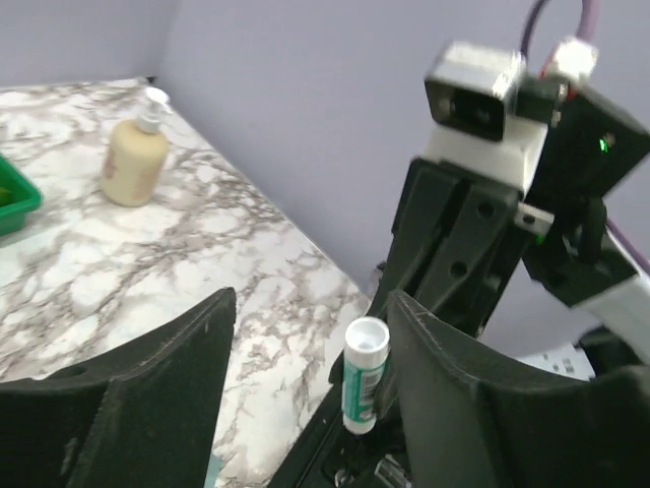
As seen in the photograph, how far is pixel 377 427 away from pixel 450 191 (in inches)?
16.88

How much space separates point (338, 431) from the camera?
1.894ft

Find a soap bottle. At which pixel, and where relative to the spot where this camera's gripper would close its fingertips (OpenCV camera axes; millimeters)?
[131, 163], offset (-270, -139, 407)

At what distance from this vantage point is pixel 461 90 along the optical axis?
18.4 cm

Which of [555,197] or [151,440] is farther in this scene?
[555,197]

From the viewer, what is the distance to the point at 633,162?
0.240 m

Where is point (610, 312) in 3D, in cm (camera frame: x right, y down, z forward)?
(24.6, 5.5, 34.1)

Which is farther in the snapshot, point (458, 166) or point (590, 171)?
point (590, 171)

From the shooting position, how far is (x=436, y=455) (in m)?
0.083

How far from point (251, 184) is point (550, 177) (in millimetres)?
658

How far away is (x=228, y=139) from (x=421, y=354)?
33.59 inches

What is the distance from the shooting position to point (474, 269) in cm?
21.3

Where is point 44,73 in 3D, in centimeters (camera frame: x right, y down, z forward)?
(-48.3, -29.8, 67.0)

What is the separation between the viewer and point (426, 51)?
2.074 feet

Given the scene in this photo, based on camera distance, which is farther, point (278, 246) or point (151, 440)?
point (278, 246)

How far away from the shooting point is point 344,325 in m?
0.725

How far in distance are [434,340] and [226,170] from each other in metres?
0.775

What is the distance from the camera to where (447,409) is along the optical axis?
0.075 m
